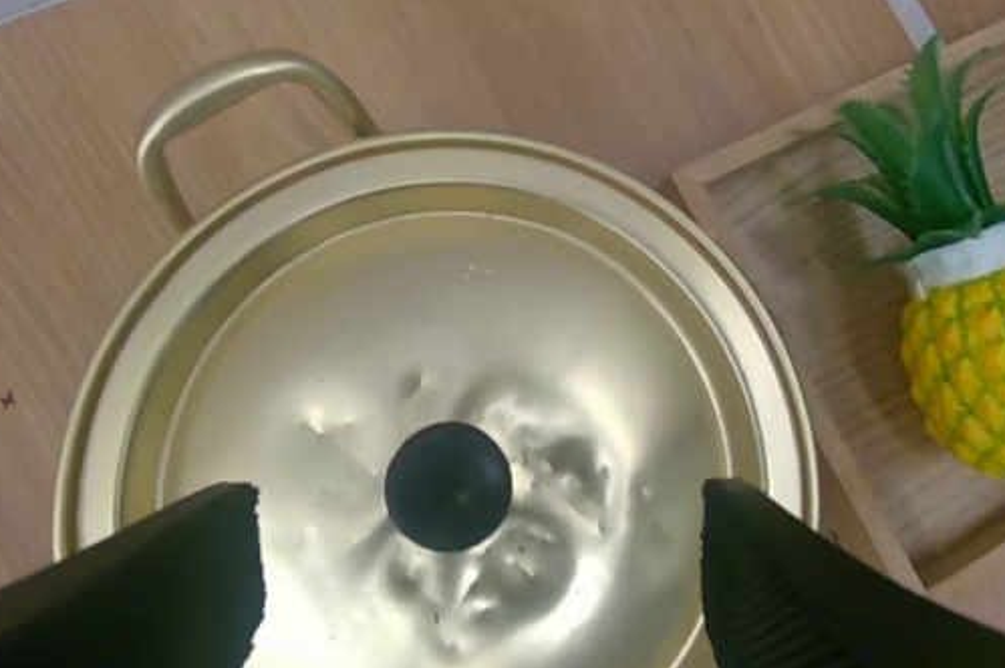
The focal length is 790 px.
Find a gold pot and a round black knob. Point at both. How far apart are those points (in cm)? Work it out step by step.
Gold pot: at (409, 282), depth: about 19.0 cm
Round black knob: at (450, 489), depth: about 16.6 cm
Gap across the image: about 4.7 cm
Depth gap = 19.0 - 16.6 = 2.4 cm
Straight-line distance = sqrt(gap across the image^2 + depth gap^2) = sqrt(4.7^2 + 2.4^2) = 5.3 cm
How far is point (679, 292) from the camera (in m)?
0.197
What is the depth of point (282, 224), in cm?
18.5
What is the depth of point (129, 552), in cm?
8.5
